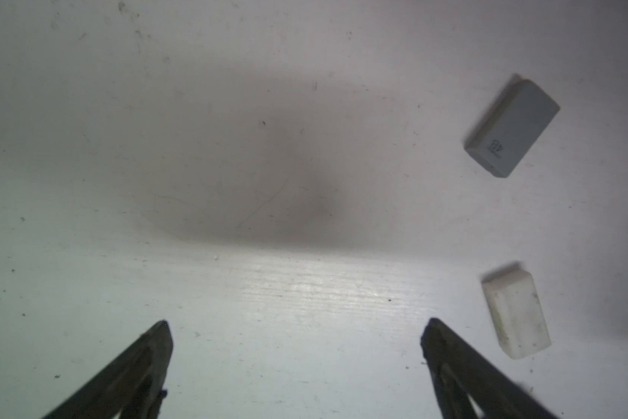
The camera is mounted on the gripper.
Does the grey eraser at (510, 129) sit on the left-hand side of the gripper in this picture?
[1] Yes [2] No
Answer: 2
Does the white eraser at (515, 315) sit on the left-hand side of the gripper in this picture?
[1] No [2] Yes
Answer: 1
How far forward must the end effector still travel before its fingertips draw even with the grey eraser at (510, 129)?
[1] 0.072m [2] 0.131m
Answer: 1
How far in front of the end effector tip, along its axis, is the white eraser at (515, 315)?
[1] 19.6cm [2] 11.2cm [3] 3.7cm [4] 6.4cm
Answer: 3
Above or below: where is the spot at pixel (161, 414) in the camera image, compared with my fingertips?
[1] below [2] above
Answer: 1
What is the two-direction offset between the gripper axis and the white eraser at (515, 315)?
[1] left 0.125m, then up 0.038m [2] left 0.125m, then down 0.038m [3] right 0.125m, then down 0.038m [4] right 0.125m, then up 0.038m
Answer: 3
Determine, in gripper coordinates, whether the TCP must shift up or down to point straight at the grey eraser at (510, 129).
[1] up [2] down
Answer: 1
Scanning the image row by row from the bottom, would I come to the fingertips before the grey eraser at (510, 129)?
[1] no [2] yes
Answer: 2
